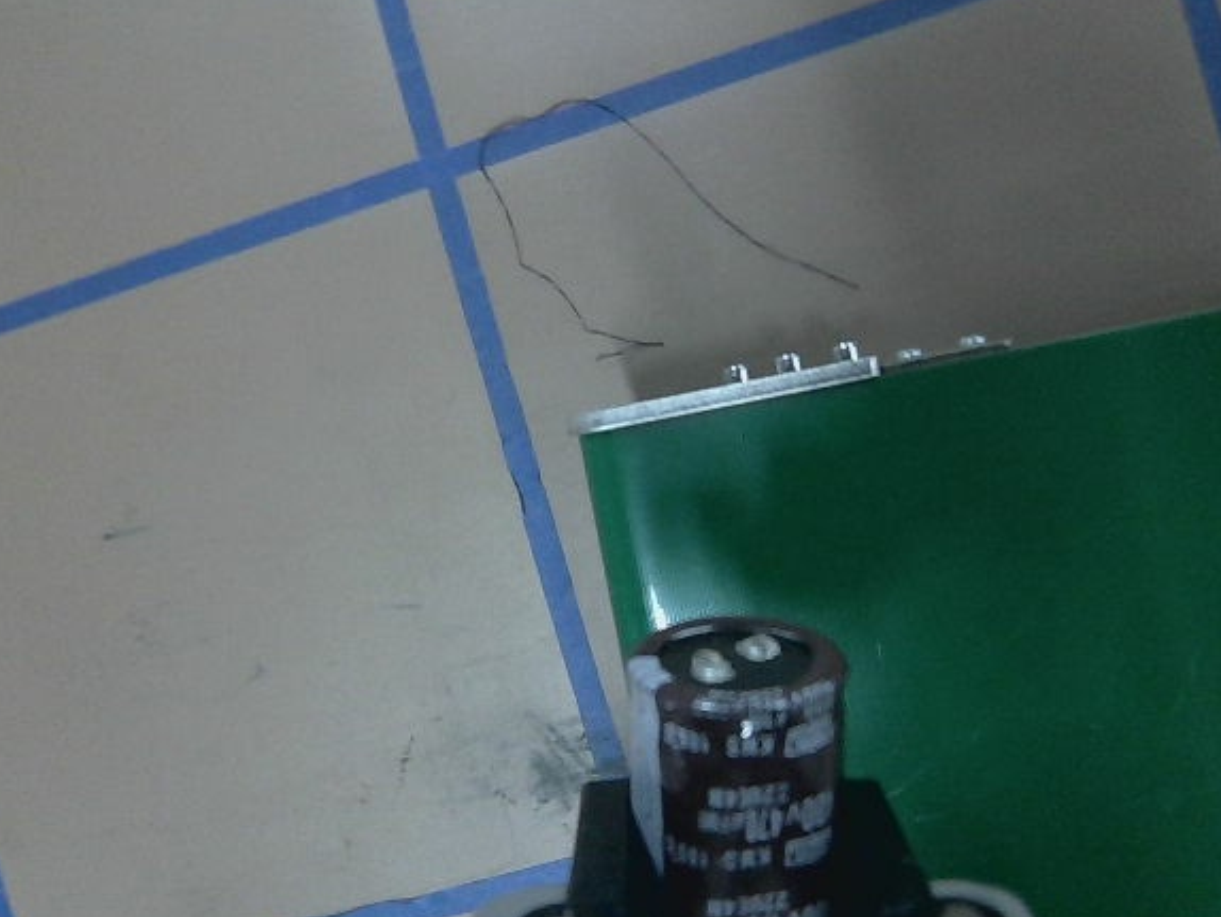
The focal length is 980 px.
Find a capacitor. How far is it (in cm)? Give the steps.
Position in the image: (734, 745)
Opposite edges: (632, 806), (832, 806)
Size in the image = 832 - 632 = 200 px
Actual size ≈ 2.7 cm
Distance = focal length × actual size / size in the image = 980 × 2.7 / 200 = 13.2 cm
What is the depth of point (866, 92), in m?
0.31
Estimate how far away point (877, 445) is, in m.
0.25
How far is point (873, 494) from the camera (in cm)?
25.1
